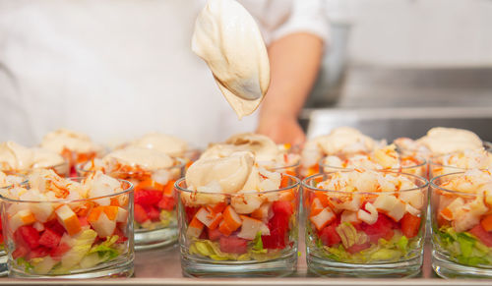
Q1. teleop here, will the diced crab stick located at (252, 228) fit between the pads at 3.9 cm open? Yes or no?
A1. yes

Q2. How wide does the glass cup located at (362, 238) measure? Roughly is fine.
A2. approximately 7 cm

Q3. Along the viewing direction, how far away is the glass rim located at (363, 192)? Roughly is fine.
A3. approximately 52 cm

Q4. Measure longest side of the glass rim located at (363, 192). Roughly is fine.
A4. approximately 9 cm

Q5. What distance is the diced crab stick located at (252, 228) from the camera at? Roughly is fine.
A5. approximately 52 cm

